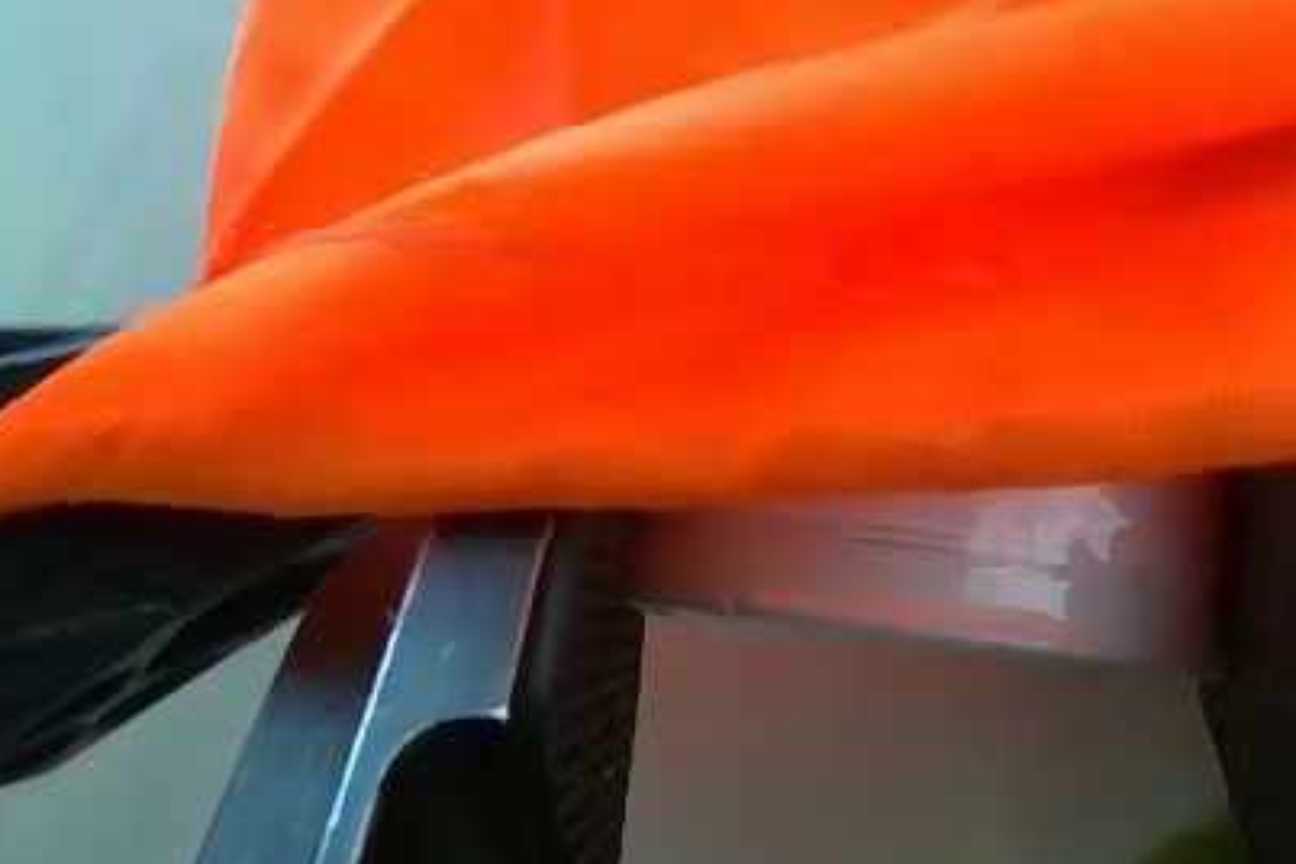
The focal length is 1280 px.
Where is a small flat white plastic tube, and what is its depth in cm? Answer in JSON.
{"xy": [933, 565], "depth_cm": 7.3}
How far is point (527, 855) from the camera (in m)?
0.064
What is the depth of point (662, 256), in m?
0.064
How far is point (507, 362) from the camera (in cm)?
6.6
